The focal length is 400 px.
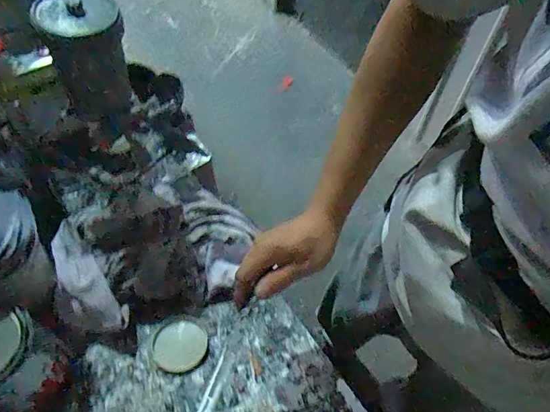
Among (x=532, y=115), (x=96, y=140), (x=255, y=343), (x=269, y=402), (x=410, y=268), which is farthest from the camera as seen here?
(x=96, y=140)

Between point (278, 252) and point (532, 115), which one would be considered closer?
point (532, 115)

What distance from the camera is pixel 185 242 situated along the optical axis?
2.023 feet

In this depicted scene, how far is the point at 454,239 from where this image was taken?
0.365m

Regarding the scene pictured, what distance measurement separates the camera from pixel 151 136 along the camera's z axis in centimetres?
69.3

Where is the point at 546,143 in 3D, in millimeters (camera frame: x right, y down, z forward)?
(157, -35, 240)

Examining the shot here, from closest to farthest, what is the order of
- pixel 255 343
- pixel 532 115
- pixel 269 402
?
pixel 532 115 < pixel 269 402 < pixel 255 343

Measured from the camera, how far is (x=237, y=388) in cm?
51.3

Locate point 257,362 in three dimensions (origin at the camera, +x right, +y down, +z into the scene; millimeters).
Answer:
(-25, 222, 539)

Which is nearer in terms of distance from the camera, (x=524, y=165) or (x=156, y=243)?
(x=524, y=165)

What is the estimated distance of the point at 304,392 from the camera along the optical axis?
1.681 ft

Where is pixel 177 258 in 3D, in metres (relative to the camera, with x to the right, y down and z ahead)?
(-0.150, 0.082, 0.597)

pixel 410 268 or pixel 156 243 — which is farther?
pixel 156 243

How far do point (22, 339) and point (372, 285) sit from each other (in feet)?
1.475

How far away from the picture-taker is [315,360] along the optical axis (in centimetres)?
54.0

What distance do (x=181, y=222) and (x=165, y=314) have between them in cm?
14.6

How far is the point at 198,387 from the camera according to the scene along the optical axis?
51.1 centimetres

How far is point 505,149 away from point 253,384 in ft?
1.367

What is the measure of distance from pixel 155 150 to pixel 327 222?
0.401 m

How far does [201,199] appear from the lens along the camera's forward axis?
68.7 cm

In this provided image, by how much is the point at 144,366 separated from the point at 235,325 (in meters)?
0.139

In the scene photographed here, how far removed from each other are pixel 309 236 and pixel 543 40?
25.3cm

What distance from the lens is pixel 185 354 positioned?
0.539 metres
